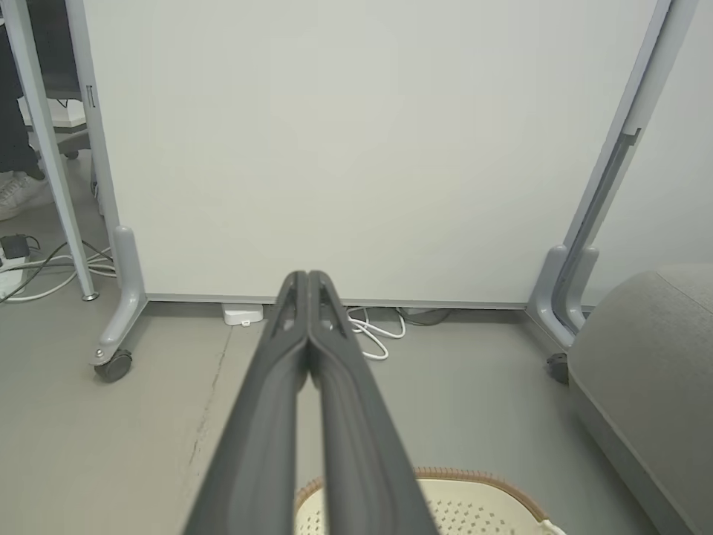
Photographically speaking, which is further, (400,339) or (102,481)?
(400,339)

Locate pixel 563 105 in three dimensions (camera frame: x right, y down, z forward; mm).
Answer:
(386, -303, 703)

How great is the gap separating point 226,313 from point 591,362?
72.2 centimetres

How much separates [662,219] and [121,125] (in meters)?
1.151

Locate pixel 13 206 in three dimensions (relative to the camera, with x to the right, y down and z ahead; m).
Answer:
(-1.276, -0.225, 1.189)

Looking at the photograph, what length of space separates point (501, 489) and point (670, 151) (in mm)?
767

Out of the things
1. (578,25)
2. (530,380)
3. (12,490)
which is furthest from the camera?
(530,380)

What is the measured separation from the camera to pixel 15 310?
77.3cm

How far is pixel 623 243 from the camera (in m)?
0.887

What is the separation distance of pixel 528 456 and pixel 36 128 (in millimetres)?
1159

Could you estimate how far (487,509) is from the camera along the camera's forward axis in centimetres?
45.4

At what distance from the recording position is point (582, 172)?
2.558 feet

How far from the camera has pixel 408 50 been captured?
0.615m

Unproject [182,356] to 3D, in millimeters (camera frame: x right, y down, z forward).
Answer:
(-368, 189, 737)

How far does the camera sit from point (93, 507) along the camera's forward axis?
18.67 inches

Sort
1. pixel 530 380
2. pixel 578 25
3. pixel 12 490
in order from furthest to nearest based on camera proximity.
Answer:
pixel 530 380 → pixel 578 25 → pixel 12 490

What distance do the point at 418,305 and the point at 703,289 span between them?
496 millimetres

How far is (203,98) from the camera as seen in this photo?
601 mm

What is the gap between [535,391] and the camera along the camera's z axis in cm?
80.0

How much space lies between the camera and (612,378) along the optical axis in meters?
0.592

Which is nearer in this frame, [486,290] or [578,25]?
[578,25]

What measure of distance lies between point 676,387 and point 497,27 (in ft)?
1.957

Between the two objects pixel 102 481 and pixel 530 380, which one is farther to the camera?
pixel 530 380
